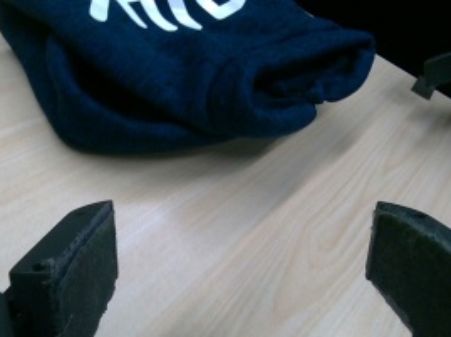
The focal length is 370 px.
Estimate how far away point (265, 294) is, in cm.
16.7
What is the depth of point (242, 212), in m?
0.196
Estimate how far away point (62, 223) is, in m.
0.082
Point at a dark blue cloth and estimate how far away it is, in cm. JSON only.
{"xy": [143, 89], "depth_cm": 18.3}
